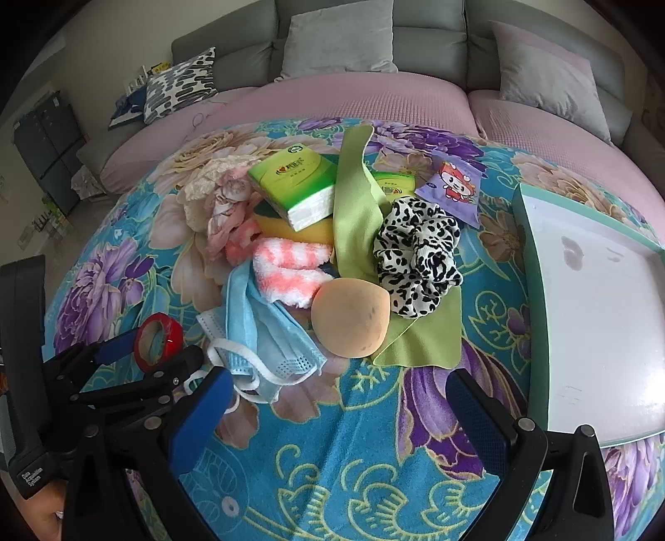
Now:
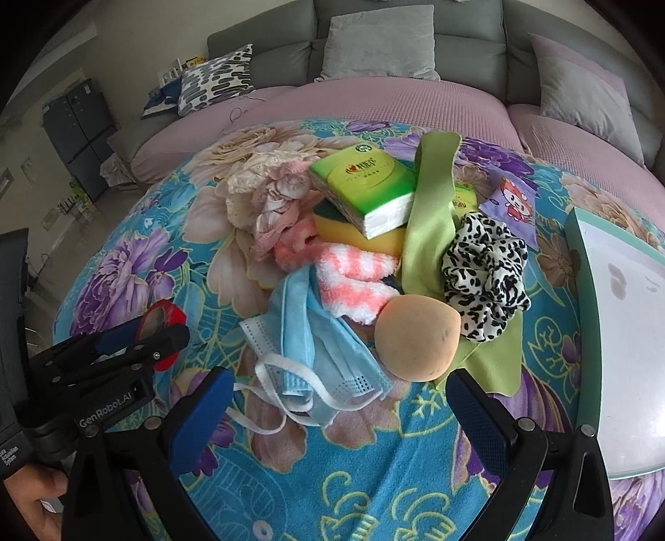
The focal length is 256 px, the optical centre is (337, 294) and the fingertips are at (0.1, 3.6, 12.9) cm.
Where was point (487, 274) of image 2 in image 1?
[412, 253]
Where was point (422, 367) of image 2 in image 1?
[355, 343]
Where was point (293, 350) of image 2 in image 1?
[235, 333]
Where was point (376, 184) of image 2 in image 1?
[300, 182]
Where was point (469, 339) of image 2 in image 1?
[401, 316]
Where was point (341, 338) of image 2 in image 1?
[278, 321]
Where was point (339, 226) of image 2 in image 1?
[275, 222]
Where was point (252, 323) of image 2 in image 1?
[206, 315]
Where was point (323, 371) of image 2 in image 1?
[267, 352]
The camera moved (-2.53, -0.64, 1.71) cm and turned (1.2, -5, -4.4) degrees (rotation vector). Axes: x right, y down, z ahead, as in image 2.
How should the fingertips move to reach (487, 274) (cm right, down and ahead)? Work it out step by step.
Same point in image 1: (412, 253)
Lens distortion: too large to triangulate
Depth by eye: about 13.0 cm
Right of the camera: about 8.7 cm
Down from the camera: about -1.1 cm
From the fingertips = (right, down, depth) - fingertips = (8.7, -1.1, 13.0) - (0.1, 3.6, 12.9) = (8.6, -4.7, 0.1) cm
Is that point where the fingertips would close? no
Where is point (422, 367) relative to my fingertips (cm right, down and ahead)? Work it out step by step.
Same point in image 1: (355, 343)
Lens distortion: too large to triangulate
Depth by eye: about 12.8 cm
Right of the camera: about 4.6 cm
Down from the camera: about 3.9 cm
From the fingertips = (right, down, depth) - fingertips = (4.6, 3.9, 12.8) - (0.1, 3.6, 12.9) = (4.5, 0.3, -0.1) cm
Is that point where the fingertips would close? maybe
